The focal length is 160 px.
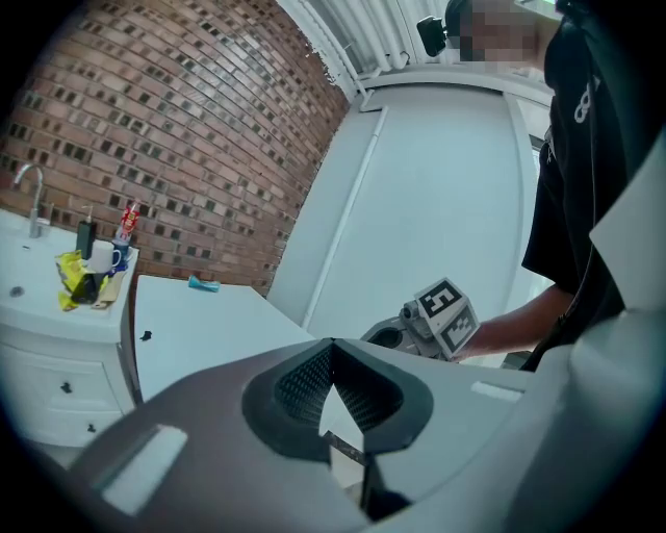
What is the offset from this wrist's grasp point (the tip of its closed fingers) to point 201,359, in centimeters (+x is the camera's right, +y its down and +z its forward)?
(-33.3, 18.7, 17.5)

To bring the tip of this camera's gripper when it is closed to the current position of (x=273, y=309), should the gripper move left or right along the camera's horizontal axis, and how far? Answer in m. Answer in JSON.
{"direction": "left", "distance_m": 0.315}

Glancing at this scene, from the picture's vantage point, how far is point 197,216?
23.80 inches

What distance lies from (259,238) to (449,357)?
103.4 cm

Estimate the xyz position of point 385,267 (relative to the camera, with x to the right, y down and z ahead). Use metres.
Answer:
(0.266, 0.021, 0.768)

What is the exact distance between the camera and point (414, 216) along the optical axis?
0.736 meters

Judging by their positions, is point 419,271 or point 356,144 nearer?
point 419,271

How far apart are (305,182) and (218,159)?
613 millimetres

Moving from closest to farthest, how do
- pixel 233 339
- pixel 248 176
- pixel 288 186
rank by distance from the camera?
pixel 233 339
pixel 248 176
pixel 288 186

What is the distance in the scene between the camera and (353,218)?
90.2 centimetres

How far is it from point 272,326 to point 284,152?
3.263 feet

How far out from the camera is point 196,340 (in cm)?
33.0

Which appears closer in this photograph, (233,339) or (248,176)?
(233,339)

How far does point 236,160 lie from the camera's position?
0.656 meters

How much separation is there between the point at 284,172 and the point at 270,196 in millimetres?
188

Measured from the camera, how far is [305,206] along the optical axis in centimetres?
110.9

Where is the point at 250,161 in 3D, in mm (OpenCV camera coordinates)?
(-449, -552, 715)

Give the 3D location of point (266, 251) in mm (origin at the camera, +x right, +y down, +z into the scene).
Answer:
(-446, -78, 1020)

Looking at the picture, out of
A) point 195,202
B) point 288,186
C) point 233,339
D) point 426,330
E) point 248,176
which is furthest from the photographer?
point 288,186

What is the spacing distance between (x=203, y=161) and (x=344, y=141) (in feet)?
3.252

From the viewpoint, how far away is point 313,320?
911 mm

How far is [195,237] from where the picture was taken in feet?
2.059

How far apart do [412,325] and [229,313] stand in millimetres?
636

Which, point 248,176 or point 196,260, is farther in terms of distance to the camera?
point 248,176

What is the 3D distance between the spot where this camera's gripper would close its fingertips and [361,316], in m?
0.723

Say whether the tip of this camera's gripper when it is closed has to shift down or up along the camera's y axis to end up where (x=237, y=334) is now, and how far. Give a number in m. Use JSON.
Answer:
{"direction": "down", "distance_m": 0.189}

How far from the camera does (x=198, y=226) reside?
24.56 inches
